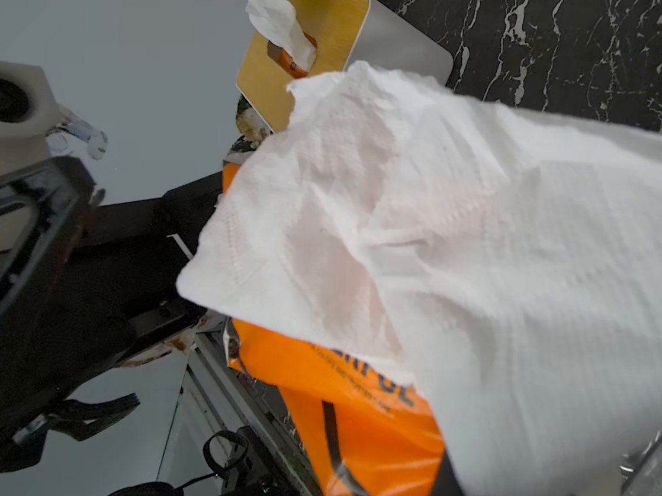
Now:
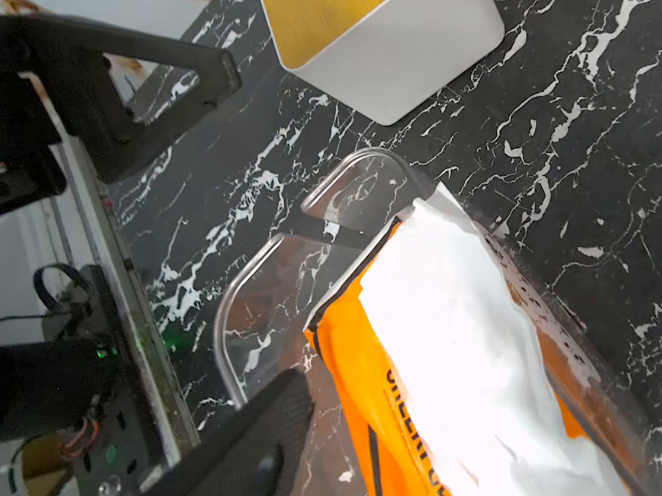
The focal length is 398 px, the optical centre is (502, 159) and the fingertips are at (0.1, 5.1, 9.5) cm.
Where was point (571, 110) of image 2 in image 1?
[520, 73]
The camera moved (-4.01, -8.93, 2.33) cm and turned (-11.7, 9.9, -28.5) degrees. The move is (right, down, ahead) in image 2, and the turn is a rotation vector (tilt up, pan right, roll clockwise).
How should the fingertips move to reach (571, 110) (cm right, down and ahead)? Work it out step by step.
Same point in image 1: (520, 73)
Lens distortion: small
With the camera's turn undone = (520, 73) rotated by (11.7, -9.9, 28.5) degrees = (515, -10)
Parallax in y = -10 - 110 = -120 px
Pixels from centre = -10 - 159 = -169 px
Depth = (focal length * move down - pixels from centre * move ahead) / parallax = (398 * (-8.93) - (-169) * 2.33) / (-120) = (-3554.14 - (-393.77)) / (-120) = -3160.37 / (-120) = 26.3 cm
Right of the camera ~ 4.6 cm
Down from the camera ~ -3.0 cm
From the fingertips = (right, down, depth) - fingertips = (4.6, -3.0, 26.3) - (0.1, 5.1, 9.5) = (4.5, -8.1, 16.8) cm
Would the fingertips close on that exact spot? no
